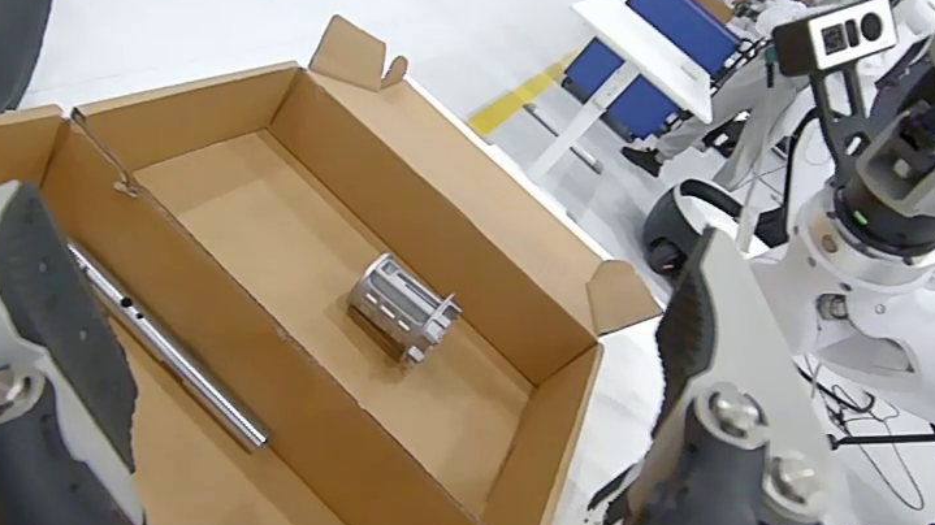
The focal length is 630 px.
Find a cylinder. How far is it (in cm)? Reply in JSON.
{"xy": [402, 313], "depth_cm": 39.6}
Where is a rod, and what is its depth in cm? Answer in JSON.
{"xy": [168, 341], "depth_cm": 31.9}
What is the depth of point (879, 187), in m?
0.32
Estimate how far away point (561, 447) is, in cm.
35.1
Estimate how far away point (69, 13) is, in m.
1.59
